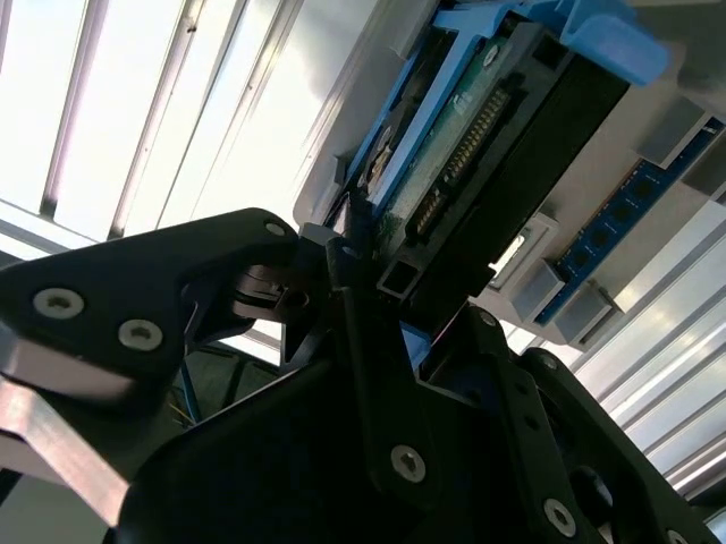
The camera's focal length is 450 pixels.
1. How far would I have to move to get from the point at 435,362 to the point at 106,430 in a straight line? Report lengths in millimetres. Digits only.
87
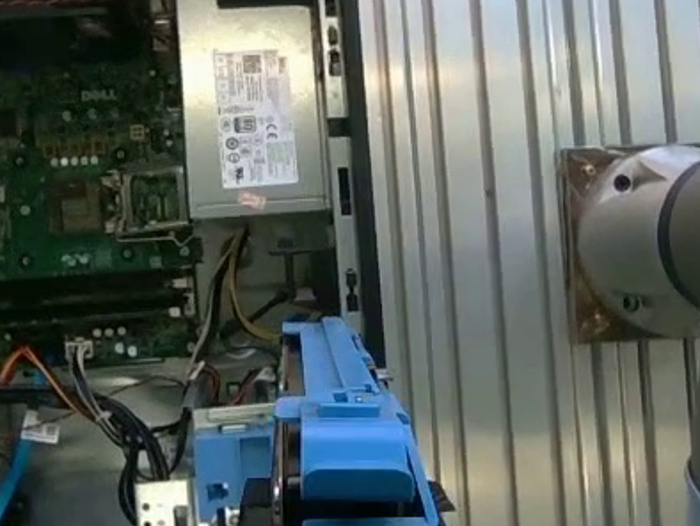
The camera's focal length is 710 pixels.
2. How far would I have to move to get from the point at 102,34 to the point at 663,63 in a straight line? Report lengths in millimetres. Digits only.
455
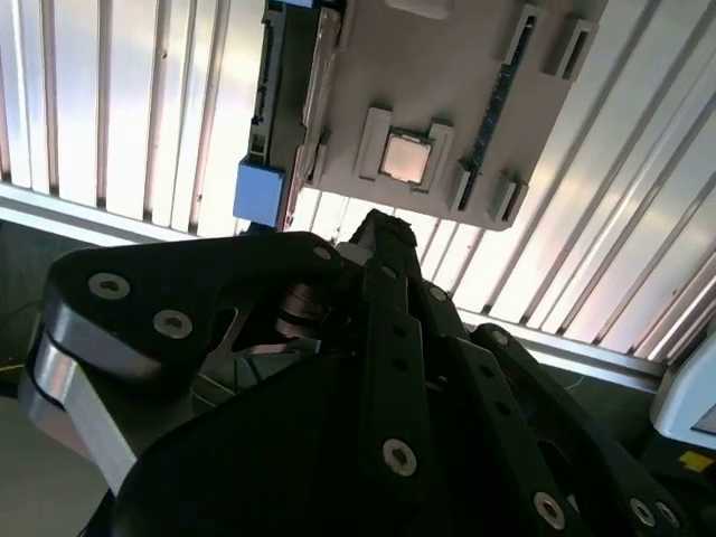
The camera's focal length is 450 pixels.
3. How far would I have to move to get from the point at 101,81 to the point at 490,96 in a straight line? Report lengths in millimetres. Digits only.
291
